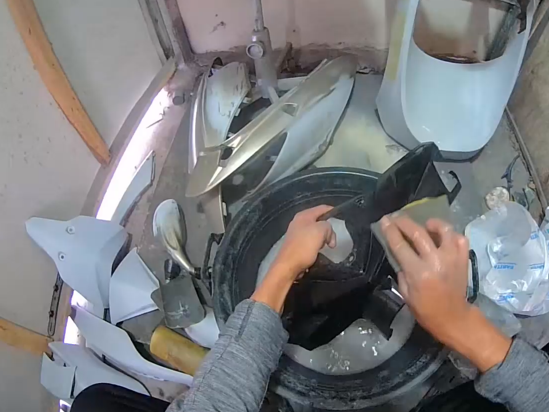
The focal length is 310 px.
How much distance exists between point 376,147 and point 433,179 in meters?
0.548

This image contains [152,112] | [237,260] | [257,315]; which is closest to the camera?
[257,315]

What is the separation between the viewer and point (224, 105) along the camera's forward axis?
0.828m

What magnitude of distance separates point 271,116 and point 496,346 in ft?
2.254

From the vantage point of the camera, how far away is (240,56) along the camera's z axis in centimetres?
119.0

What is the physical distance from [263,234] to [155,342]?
1.187 feet

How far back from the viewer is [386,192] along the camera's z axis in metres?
0.394

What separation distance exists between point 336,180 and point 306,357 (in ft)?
1.227

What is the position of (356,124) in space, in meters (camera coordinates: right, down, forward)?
(0.257, -0.261, 0.938)

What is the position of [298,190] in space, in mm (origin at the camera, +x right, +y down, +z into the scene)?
(50, -33, 656)

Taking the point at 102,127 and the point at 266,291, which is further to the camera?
the point at 102,127

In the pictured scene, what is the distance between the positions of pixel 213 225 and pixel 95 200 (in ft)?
1.387

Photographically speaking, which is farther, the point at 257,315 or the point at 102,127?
the point at 102,127

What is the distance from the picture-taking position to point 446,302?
27.4 cm

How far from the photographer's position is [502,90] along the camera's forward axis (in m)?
0.639

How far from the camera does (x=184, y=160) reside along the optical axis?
3.287ft

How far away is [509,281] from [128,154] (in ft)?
4.112

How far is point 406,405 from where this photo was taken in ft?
1.774

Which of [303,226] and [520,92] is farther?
[520,92]

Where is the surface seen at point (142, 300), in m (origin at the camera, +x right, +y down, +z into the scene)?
(-0.341, 0.232, 0.696)

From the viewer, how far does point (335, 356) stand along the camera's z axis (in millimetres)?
557

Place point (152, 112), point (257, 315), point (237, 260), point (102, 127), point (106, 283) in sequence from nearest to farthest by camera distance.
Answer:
1. point (257, 315)
2. point (237, 260)
3. point (106, 283)
4. point (102, 127)
5. point (152, 112)

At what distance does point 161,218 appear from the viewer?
79.0 centimetres
